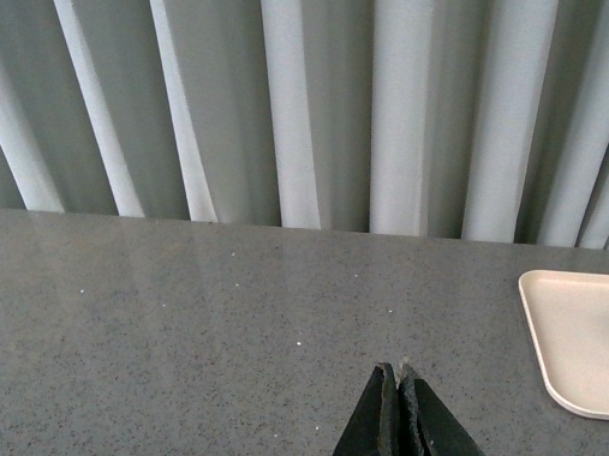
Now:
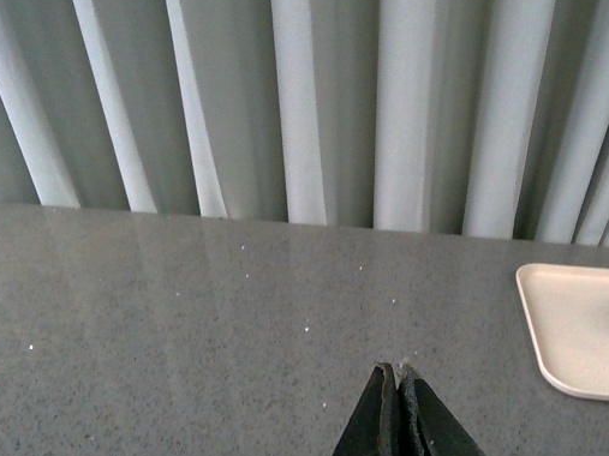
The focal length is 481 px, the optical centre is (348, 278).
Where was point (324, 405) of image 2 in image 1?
[317, 428]
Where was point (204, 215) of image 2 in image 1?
[194, 219]
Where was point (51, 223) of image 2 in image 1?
[32, 229]
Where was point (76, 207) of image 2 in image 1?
[60, 211]
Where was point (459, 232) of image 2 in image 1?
[458, 236]
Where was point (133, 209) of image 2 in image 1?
[121, 214]
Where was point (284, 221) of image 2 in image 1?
[276, 225]
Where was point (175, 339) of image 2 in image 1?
[160, 355]
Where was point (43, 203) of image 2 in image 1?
[27, 208]
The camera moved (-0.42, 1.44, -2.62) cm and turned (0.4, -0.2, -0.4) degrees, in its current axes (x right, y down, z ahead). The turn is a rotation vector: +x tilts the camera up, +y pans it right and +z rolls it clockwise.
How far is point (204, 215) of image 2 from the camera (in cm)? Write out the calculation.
Same point in image 1: (194, 219)
Lens distortion: small
With the camera's turn undone = (194, 219) rotated by (-0.4, 0.2, 0.4) degrees = (196, 221)
Shift in x = 196 - 204 = -8 px, too small to triangulate
Depth by eye ≈ 74.3 cm
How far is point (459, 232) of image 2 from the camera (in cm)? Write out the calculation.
Same point in image 1: (458, 236)
Lens distortion: small
With the camera's turn undone = (458, 236) rotated by (-0.4, 0.2, 0.4) degrees = (460, 240)
Shift in y = 240 - 232 = 8 px, too small to triangulate
Depth by eye ≈ 72.6 cm
